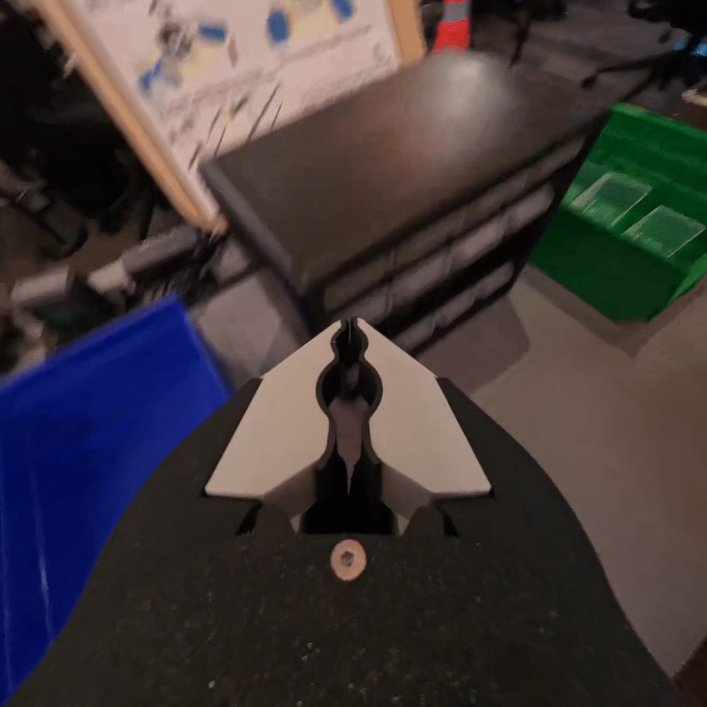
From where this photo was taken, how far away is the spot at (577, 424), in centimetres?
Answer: Around 31 centimetres.
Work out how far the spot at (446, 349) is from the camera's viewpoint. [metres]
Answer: 0.36 metres, roughly.
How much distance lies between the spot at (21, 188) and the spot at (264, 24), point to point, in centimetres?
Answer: It comes to 249 centimetres.
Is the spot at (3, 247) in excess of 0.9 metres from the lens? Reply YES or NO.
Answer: YES.
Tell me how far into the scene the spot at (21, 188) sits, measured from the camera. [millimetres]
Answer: 1763 millimetres, roughly.
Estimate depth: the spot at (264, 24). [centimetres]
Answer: 28 centimetres from the camera.
